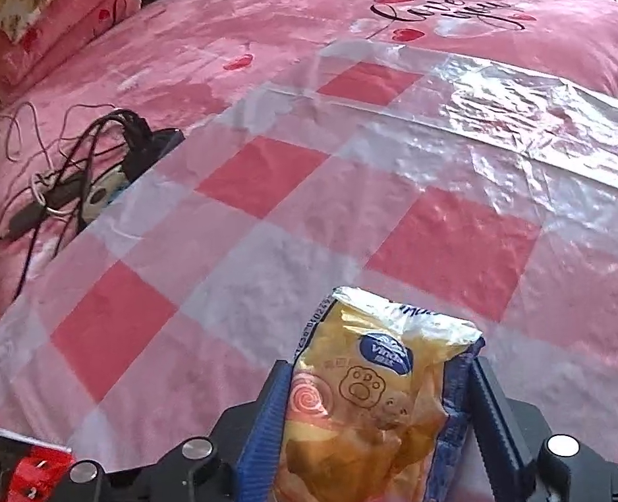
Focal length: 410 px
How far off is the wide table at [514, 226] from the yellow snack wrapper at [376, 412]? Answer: 10.4 centimetres
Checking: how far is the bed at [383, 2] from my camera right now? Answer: 71.0 centimetres
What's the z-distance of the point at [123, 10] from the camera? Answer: 126.9 centimetres
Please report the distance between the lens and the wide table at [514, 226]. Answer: 15.7 centimetres
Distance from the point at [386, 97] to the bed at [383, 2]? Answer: 62.4 centimetres
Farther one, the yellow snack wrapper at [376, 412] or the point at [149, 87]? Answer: the point at [149, 87]
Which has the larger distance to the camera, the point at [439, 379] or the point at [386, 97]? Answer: the point at [386, 97]
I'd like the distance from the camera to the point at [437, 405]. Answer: 10.0 centimetres
